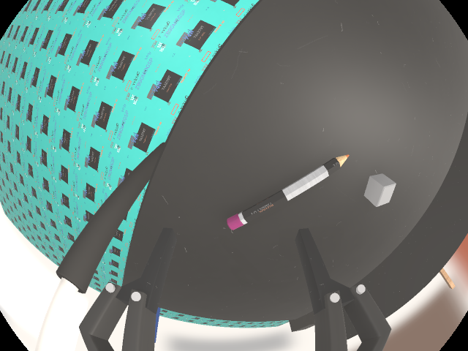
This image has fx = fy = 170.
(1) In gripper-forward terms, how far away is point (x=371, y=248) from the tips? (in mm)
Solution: 56 millimetres.
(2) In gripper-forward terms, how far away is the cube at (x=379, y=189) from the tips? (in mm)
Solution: 36 millimetres.
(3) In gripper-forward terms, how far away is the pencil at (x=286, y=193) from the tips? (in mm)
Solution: 38 millimetres.
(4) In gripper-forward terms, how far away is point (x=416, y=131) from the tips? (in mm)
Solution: 66 millimetres.
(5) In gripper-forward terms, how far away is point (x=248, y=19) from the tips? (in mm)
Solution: 51 millimetres.
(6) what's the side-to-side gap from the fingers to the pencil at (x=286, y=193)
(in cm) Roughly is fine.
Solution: Right 4 centimetres.
